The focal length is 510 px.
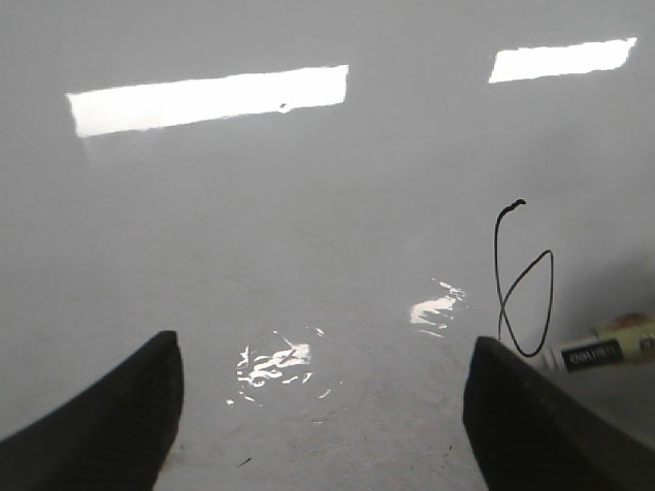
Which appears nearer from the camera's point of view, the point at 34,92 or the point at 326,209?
the point at 34,92

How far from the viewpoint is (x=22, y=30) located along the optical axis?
0.736 feet

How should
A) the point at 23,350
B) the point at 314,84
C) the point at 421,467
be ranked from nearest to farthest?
the point at 23,350, the point at 421,467, the point at 314,84

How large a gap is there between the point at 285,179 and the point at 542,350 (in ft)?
0.586

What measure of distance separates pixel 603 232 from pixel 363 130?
0.175 metres

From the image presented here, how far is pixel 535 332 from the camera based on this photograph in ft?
0.987

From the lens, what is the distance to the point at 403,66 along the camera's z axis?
0.307 m

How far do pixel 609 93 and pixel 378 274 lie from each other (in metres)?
0.238

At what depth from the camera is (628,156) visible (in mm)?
358

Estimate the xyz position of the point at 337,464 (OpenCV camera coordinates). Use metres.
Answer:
(0.005, 0.102, 0.244)

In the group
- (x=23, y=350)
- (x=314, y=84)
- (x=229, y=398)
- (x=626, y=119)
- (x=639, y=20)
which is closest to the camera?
(x=23, y=350)

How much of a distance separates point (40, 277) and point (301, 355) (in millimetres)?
120

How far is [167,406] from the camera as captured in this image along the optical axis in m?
0.101

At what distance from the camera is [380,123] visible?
293 mm

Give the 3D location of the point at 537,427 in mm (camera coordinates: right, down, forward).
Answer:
(34, 29, 84)

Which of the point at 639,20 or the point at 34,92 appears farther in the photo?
the point at 639,20

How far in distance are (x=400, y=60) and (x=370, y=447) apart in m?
0.218

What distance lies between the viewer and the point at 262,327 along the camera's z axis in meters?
0.246

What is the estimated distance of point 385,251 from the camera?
0.277 meters

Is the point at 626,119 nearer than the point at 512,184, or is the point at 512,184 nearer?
the point at 512,184

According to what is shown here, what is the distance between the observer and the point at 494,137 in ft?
1.058

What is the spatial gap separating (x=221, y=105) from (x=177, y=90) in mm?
22

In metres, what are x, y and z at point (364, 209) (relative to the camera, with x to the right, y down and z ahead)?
(0.020, -0.020, 0.278)
